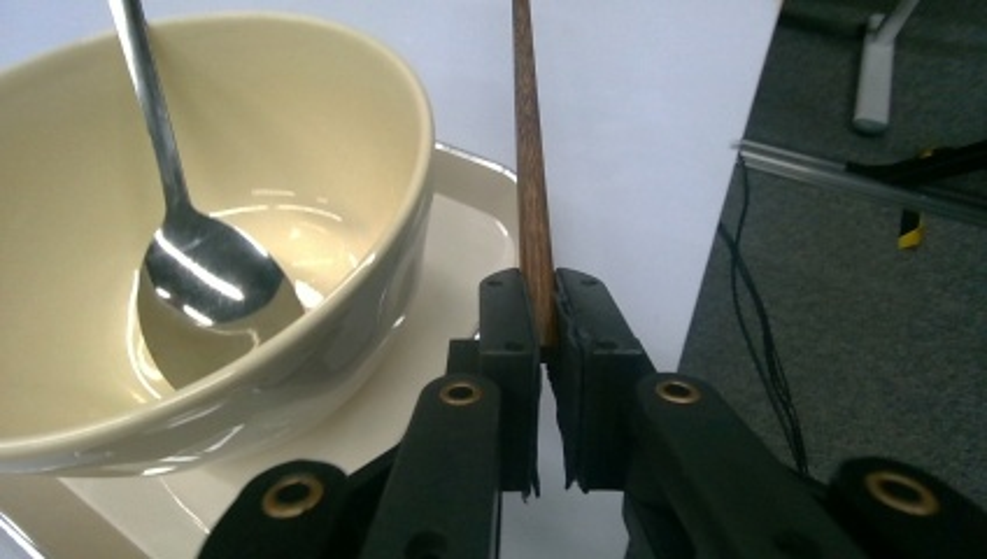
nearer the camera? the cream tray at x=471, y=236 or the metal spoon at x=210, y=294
the metal spoon
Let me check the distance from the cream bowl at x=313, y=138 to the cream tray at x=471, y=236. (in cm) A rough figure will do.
6 cm
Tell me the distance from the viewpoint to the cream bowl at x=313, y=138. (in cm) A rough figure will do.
15 cm
